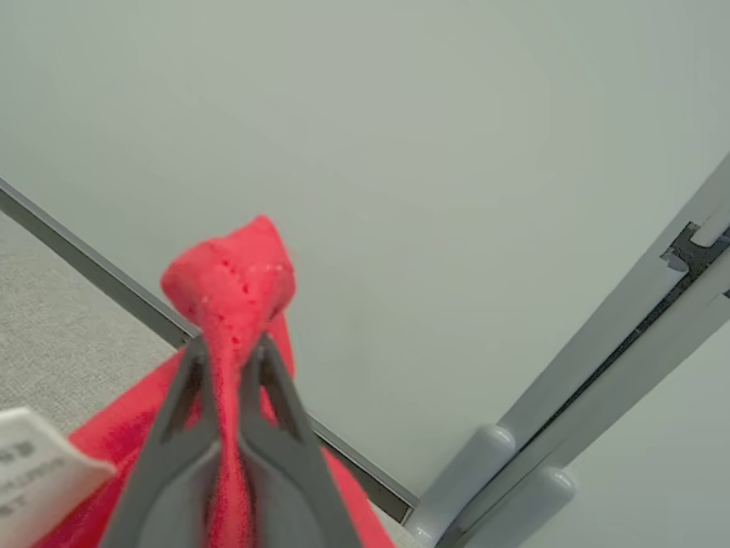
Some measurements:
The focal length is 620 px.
distance camera the spot at pixel (661,458)
Reply in plain English.

The camera is separated from the spot at pixel (661,458) by 607 mm.

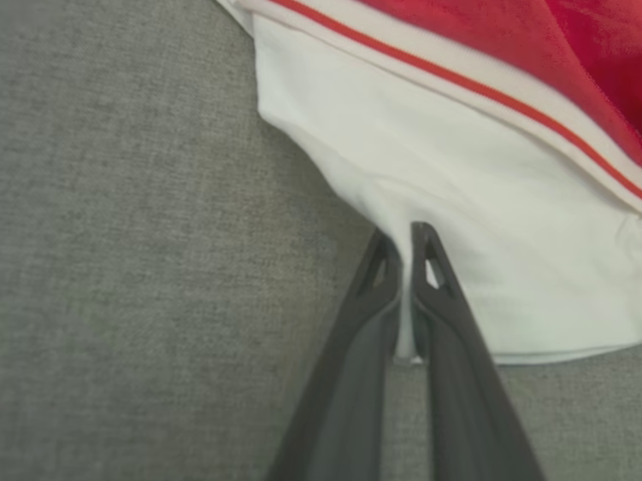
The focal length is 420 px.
distance camera the white sleeve at (510,243)
Reply in plain English.

The camera is separated from the white sleeve at (510,243) by 127 mm.

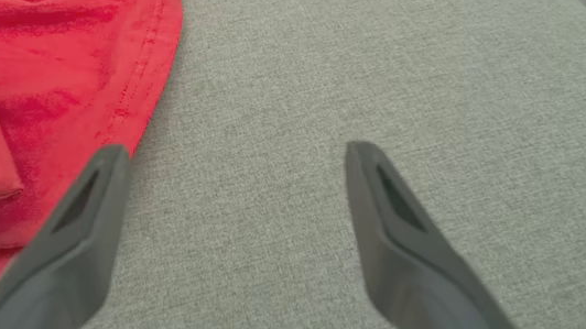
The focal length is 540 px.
distance camera the spot at pixel (578,267)
Reply in plain English.

The camera is separated from the spot at pixel (578,267) by 249 mm.

